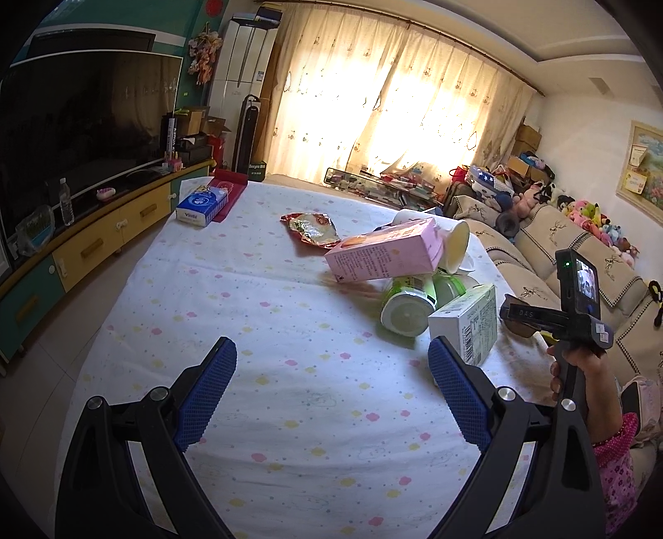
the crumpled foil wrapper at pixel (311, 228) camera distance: 0.37m
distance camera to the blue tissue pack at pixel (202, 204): 0.32m
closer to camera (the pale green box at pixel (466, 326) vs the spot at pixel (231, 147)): the pale green box at pixel (466, 326)
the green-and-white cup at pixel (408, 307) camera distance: 0.23m
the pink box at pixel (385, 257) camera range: 0.25m
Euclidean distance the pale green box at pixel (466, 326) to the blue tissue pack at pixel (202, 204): 0.36m
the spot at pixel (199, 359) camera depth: 0.18m
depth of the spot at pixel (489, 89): 1.91m
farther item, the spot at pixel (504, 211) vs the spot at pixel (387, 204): the spot at pixel (387, 204)
